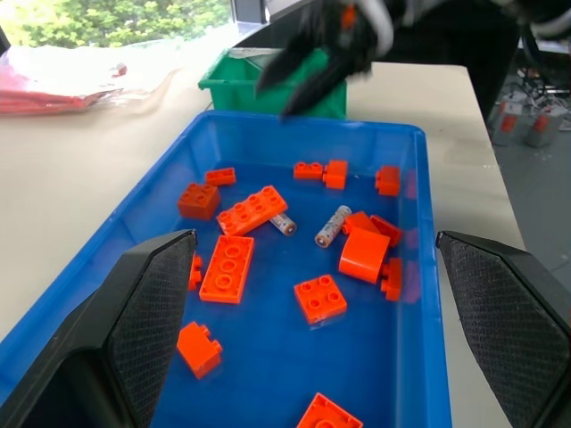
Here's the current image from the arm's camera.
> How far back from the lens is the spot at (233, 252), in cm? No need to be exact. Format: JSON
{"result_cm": 29}
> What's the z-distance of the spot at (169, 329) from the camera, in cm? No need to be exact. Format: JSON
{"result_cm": 8}
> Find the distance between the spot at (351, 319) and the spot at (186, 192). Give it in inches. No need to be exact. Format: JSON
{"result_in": 8}
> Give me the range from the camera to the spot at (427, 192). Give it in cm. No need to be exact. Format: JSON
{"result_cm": 25}
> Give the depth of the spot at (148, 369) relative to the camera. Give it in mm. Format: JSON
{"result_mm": 68}
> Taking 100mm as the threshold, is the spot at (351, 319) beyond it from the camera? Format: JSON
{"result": true}
